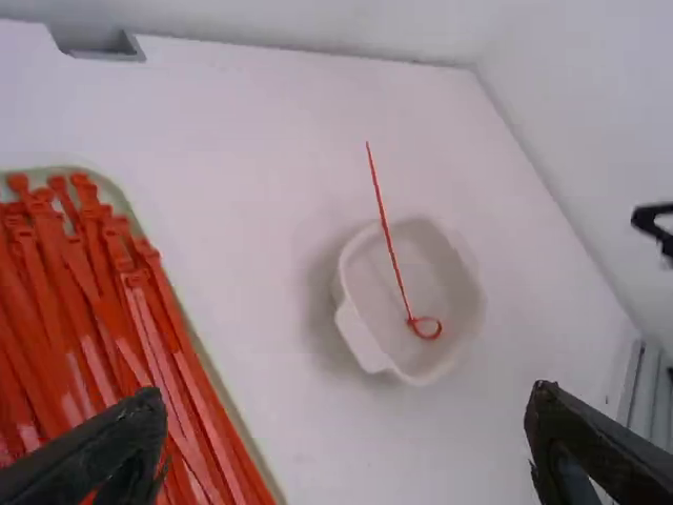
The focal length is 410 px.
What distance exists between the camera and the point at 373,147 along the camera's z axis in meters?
0.53

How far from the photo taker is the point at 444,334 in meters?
0.43

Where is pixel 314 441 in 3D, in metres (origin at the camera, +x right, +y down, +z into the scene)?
(-0.023, 0.136, 0.302)

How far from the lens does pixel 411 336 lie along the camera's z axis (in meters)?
0.41

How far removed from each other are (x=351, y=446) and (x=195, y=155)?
26.9 cm

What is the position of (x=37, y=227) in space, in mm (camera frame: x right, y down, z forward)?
(-178, -17, 234)

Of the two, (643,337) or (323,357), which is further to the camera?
(643,337)

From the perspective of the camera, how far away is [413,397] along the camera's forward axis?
381 millimetres

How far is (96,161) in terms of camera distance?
290 millimetres

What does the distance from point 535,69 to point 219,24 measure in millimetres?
695

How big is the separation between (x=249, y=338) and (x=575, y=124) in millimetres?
828

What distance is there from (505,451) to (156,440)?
432 millimetres

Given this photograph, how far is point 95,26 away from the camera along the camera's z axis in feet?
1.14

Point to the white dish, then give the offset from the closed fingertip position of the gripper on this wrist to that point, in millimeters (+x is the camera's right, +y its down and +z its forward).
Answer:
(452, 285), offset (121, -1, 372)

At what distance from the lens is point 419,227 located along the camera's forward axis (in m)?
0.46

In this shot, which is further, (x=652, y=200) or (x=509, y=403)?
(x=652, y=200)

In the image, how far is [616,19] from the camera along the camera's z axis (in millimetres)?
749

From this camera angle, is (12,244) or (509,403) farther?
(509,403)
